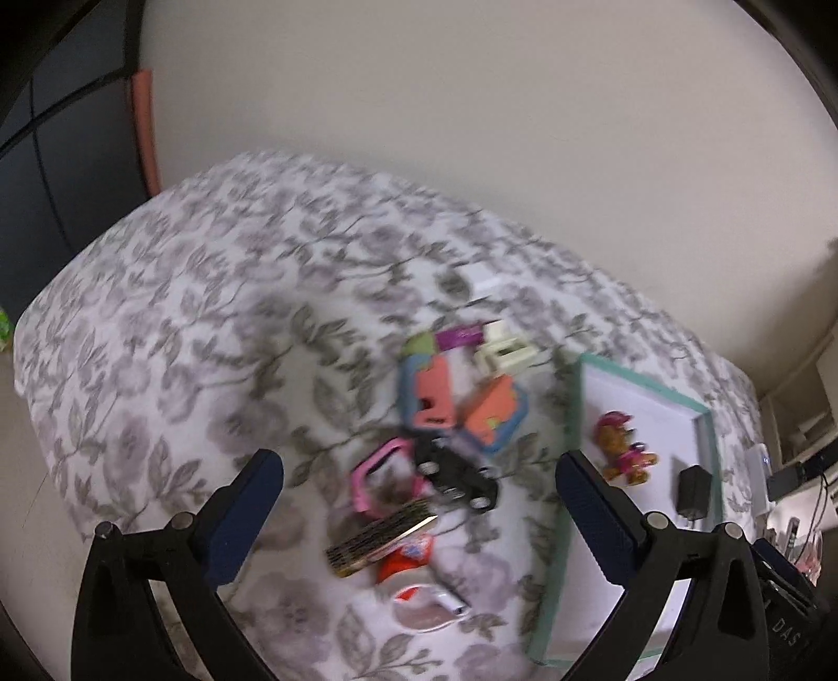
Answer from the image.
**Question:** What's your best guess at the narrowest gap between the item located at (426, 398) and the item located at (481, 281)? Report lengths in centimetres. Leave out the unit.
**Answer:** 9.8

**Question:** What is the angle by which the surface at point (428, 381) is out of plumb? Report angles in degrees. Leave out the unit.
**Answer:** 86

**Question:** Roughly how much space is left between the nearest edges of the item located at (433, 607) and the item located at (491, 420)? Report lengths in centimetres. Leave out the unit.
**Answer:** 10.2

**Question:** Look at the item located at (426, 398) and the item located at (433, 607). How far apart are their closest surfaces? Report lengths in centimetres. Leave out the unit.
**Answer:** 10.4

